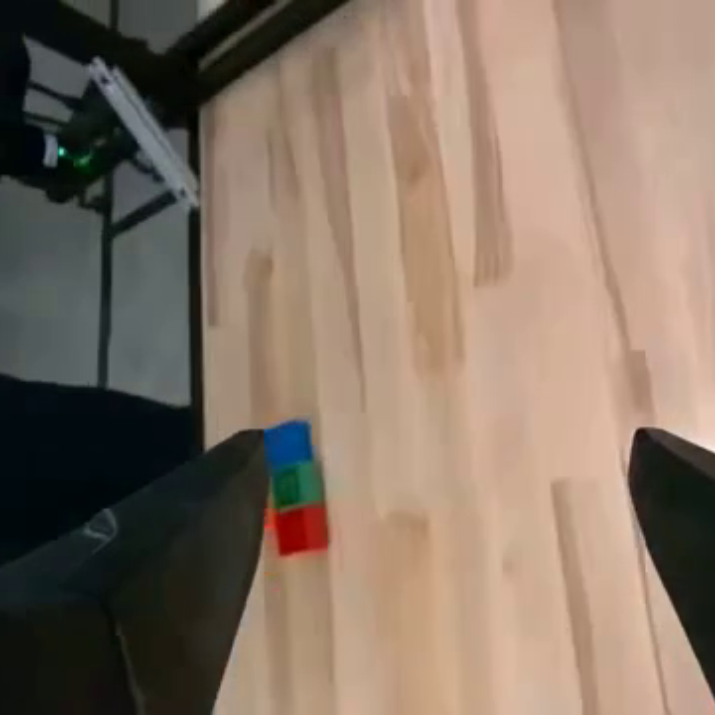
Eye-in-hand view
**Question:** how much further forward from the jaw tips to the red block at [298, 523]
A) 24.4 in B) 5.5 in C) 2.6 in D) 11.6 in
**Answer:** D

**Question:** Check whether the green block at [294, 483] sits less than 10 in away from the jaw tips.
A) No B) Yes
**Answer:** A

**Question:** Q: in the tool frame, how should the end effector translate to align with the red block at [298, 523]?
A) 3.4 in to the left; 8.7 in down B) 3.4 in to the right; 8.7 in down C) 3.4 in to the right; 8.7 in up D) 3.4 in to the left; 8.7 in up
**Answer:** A

